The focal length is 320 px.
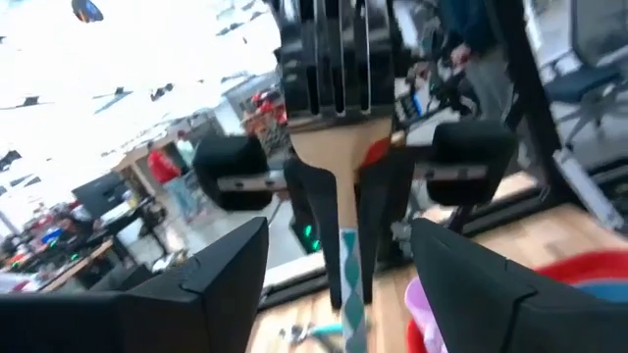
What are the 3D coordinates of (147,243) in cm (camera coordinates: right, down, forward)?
(-229.6, 87.9, 430.3)

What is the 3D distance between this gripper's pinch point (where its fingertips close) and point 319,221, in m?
0.062

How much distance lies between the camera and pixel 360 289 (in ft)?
0.477

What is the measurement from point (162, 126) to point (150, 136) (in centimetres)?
22.1

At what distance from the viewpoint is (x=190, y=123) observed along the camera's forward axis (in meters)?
4.903

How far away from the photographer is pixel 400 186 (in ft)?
0.621

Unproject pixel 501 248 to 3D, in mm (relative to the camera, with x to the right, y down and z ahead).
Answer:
(349, 131, 593)

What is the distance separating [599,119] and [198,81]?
4.740 meters

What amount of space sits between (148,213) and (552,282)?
4921 mm

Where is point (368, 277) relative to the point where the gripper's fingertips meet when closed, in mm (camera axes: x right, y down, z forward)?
(15, 28, 43)

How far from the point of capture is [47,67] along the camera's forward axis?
11.391 feet

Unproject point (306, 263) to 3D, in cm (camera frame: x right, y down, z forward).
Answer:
(-2.7, 23.6, 89.4)

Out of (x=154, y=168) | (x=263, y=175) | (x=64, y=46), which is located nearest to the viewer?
(x=263, y=175)

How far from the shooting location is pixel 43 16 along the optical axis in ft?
11.138

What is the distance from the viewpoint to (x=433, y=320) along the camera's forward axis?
1.384ft

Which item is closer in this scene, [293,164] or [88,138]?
[293,164]

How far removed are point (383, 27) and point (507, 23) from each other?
1.624 feet

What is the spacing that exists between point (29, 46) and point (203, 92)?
203.8 cm

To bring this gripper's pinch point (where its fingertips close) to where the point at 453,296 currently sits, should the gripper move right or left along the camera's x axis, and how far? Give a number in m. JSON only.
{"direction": "right", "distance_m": 0.026}

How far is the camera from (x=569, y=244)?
52.5 cm

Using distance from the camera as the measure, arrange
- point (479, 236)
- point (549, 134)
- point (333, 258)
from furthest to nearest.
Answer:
point (479, 236), point (549, 134), point (333, 258)

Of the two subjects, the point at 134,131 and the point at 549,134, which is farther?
the point at 134,131

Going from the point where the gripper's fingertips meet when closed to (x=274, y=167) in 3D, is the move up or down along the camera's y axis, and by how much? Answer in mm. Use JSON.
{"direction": "up", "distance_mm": 27}

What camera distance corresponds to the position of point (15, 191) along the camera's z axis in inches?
141.61

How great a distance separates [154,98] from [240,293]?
5.242 meters

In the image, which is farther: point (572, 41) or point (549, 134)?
point (572, 41)

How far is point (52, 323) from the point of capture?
0.112ft
